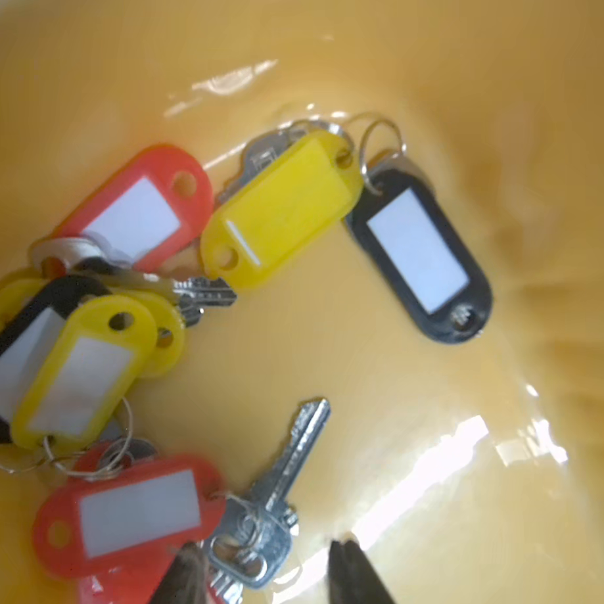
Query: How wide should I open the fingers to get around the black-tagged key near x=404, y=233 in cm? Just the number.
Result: 2.2
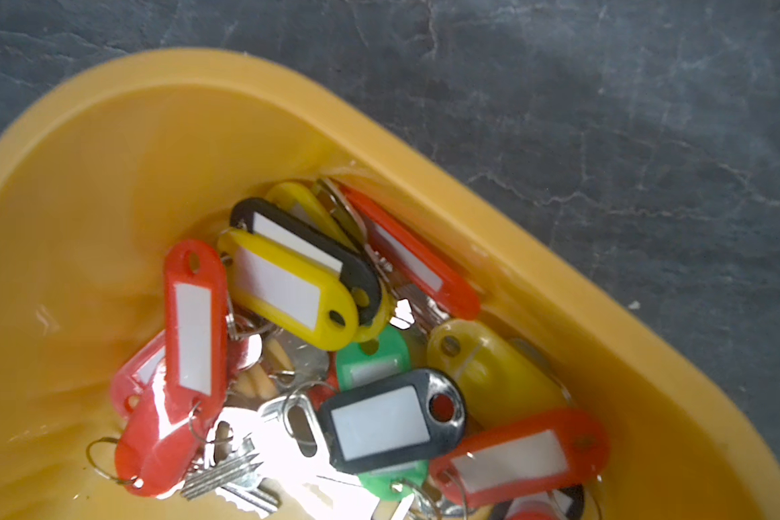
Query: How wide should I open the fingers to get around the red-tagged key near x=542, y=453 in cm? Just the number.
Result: 1.9
